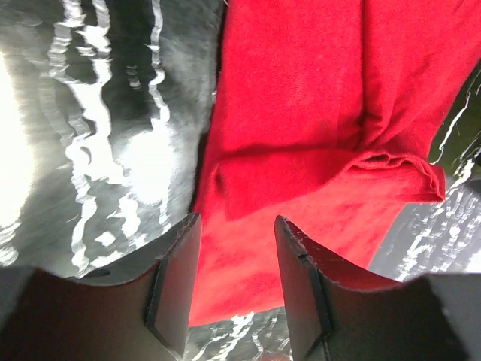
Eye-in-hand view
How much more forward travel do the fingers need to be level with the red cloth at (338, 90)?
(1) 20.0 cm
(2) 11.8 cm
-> (2)
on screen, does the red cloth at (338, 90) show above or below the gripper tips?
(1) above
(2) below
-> (1)
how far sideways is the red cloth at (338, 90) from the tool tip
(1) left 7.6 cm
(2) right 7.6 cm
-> (2)
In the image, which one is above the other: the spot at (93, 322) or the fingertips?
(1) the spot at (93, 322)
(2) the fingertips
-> (2)
